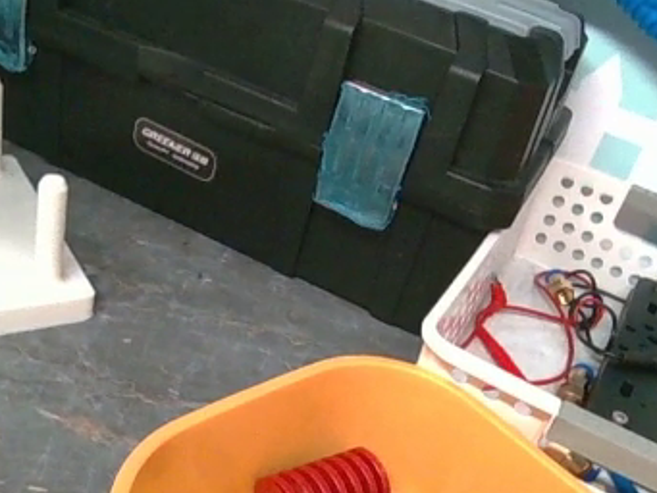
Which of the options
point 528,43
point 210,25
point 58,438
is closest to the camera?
point 58,438

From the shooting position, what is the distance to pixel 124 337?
388 millimetres

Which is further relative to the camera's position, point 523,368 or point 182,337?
point 523,368

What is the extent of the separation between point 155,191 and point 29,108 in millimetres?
103

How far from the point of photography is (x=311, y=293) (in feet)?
1.521

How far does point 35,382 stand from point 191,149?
17.3cm

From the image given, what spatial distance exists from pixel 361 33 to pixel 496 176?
0.100 m

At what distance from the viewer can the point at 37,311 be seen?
0.371 m

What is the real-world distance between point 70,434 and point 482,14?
0.292 metres

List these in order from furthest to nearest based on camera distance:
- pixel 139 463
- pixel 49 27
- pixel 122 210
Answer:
pixel 122 210 → pixel 49 27 → pixel 139 463

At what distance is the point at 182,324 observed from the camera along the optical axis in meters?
0.409

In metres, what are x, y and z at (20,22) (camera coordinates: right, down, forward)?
(-0.186, -0.135, 0.455)

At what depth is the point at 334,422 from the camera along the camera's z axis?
12.41 inches

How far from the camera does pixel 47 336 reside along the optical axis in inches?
14.69

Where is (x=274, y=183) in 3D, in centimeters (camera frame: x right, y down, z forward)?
(-3.2, -3.6, 44.0)

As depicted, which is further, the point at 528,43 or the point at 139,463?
the point at 528,43

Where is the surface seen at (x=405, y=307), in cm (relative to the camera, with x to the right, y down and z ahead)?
(4.5, 3.6, 44.2)

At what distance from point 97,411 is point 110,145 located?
0.671 ft

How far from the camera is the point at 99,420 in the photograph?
1.100 feet

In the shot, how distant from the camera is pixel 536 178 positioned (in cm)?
42.7

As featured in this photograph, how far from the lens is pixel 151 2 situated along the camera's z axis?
1.399 feet

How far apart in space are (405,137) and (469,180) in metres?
0.039

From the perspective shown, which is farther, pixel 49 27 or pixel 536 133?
pixel 49 27
